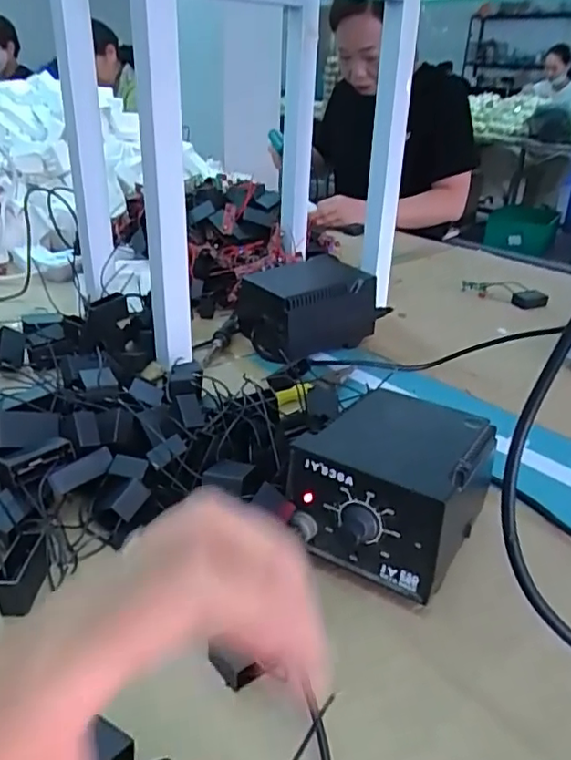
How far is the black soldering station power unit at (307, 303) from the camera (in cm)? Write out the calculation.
Edge pixels: (235, 310), (377, 310)
Actual size ≈ 18.6 cm
Size in pixels = 377 − 235 = 142 px
Focal length ≈ 610 px
Depth = focal length × actual size ÷ size in pixels = 610 × 18.6 ÷ 142 = 79.9 cm
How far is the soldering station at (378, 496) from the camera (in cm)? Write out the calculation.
Edge pixels: (293, 441), (473, 526)
Actual size ≈ 14.8 cm
Size in pixels = √((473 − 293)² + (526 − 441)²) = 199 px
Depth = focal length × actual size ÷ size in pixels = 610 × 14.8 ÷ 199 = 45.4 cm
